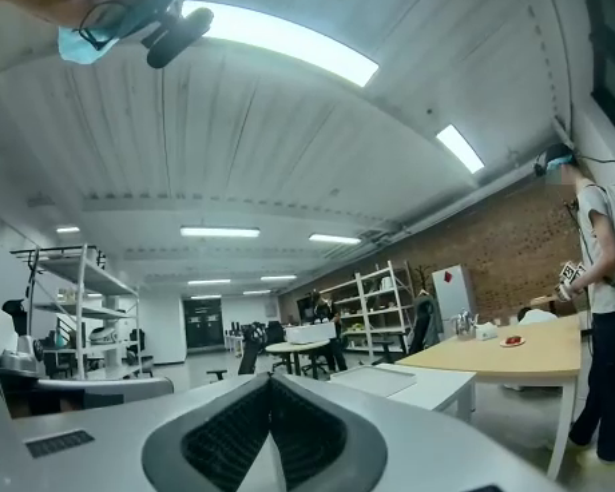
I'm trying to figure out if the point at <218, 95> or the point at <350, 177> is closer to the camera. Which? The point at <218, 95>.
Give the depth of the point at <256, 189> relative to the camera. 2.62 m.
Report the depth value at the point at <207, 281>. 5.01 m.
